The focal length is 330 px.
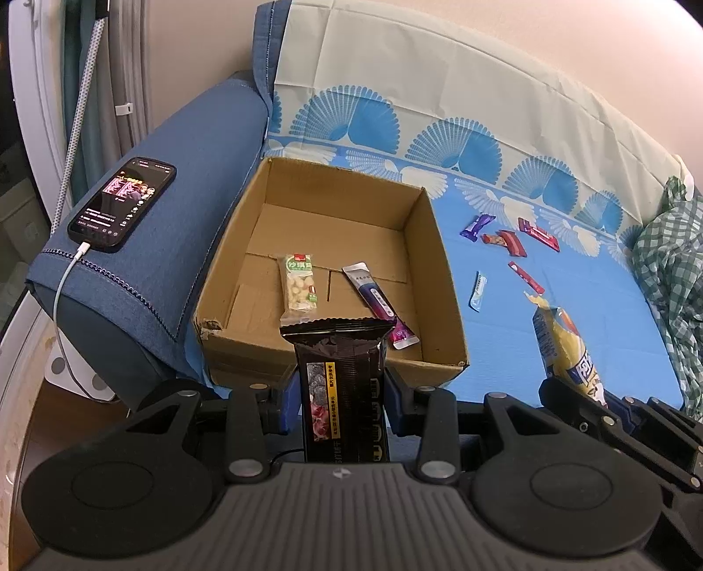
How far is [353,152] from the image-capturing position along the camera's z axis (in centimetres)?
78.2

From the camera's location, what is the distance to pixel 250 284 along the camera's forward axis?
17.94 inches

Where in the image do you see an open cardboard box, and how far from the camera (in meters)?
[439, 245], 0.452 meters

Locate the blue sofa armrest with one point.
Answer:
(189,185)

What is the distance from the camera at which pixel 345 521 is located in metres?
0.046

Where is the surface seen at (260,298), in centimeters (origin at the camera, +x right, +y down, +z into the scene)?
(-11.6, 0.5, 44.5)

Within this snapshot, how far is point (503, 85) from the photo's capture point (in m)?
0.644

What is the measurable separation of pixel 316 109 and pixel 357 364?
742mm

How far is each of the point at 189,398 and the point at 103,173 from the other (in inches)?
38.31

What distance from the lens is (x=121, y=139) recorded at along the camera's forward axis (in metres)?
0.695

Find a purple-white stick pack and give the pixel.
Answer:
(378,302)

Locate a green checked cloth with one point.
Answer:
(672, 272)

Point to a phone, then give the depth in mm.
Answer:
[123, 204], 305 mm

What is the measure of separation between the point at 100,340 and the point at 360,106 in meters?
0.724

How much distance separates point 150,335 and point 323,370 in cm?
24.9

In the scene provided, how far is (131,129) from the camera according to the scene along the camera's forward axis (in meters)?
0.686

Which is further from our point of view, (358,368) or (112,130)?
(112,130)

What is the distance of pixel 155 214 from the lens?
0.335 m

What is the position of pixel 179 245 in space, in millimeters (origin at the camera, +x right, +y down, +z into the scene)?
(-199, -58, 358)

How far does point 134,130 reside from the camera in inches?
28.96

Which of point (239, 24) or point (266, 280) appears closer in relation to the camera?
point (266, 280)

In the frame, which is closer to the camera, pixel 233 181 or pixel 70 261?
pixel 70 261

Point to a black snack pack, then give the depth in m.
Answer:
[343, 395], 0.136 m
